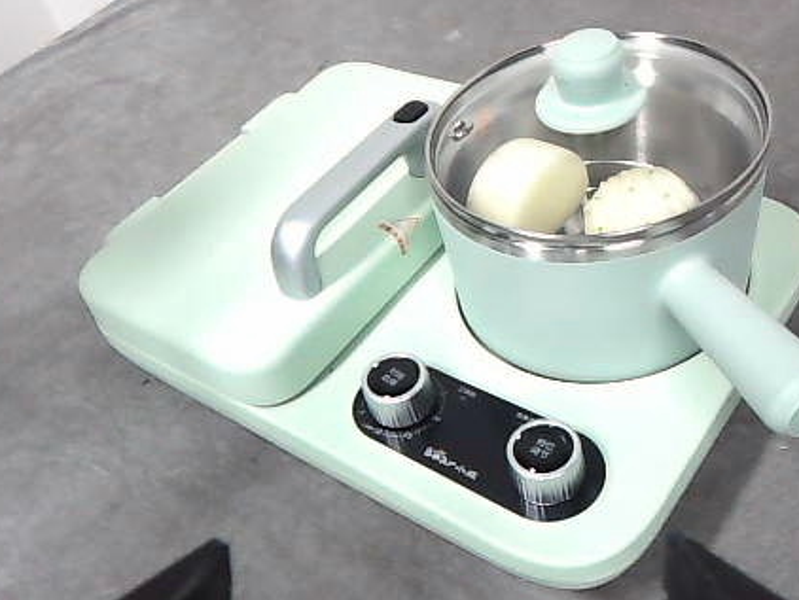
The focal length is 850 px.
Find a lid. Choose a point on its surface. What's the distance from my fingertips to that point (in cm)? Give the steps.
Where the fingertips would meet: at (449, 565), depth ~ 12.3 cm
Lid: at (603, 99), depth ~ 37.3 cm
Forward = object depth - fingertip depth = 37.3 - 12.3 = 25.0 cm
Right of the fingertips ~ 6.9 cm
Down from the fingertips ~ -14.4 cm
Total distance = sqrt(forward**2 + right**2 + down**2) = sqrt(25.0**2 + 6.9**2 + (-14.4)**2) = 29.7 cm
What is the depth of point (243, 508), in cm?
46.7
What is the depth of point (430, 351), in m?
0.447
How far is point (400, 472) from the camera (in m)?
0.398
